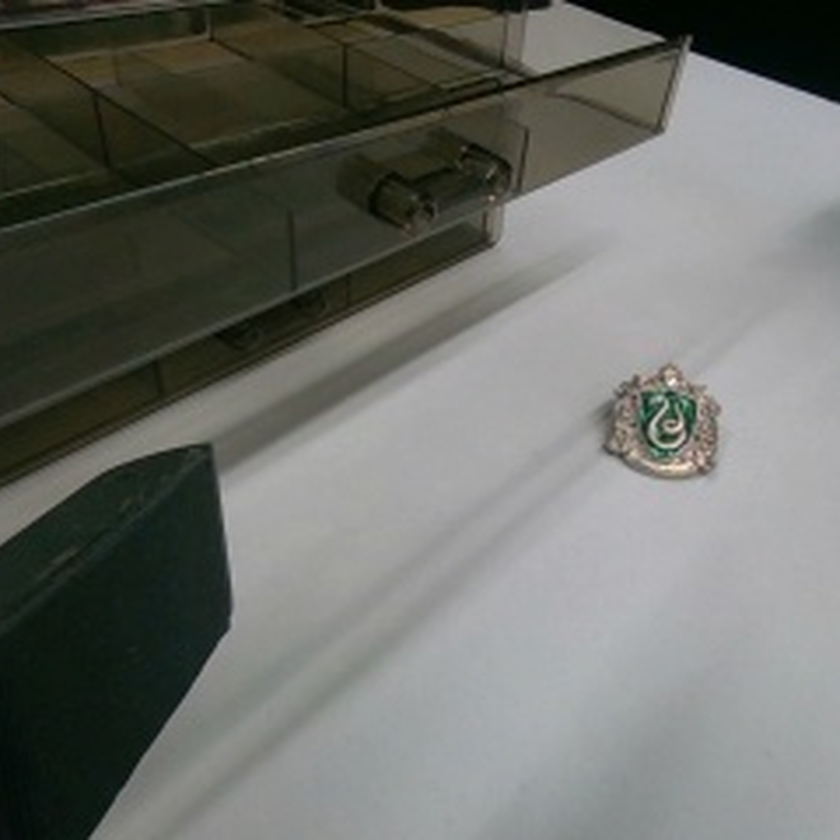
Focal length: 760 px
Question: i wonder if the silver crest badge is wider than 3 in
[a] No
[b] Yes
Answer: a

